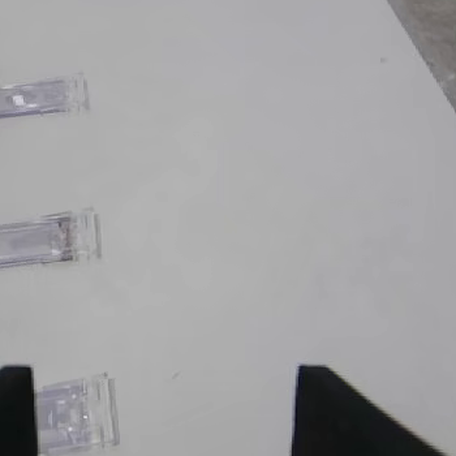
Aligning the TCP with the lettuce rack at pixel (71,412) requires a shift to the left.
Only counting the approach direction, the lettuce rack at pixel (71,412) is forward of the fingertip plane by 188mm.
In the wrist camera image, pointing straight at the lettuce rack at pixel (71,412) requires the gripper to move down.
